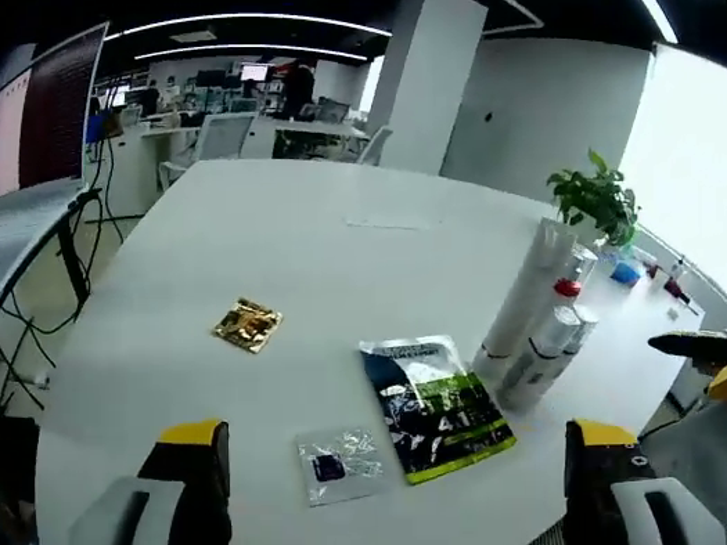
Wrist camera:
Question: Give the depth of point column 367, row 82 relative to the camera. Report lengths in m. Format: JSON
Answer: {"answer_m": 4.88}

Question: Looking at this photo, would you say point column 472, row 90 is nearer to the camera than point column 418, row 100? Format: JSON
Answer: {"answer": false}

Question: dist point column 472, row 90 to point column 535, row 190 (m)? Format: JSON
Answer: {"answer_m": 1.78}

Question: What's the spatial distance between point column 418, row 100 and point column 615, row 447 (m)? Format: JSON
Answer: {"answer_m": 3.22}

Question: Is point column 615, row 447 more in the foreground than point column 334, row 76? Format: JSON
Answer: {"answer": true}

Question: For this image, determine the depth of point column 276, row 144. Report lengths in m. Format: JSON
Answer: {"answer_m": 2.42}

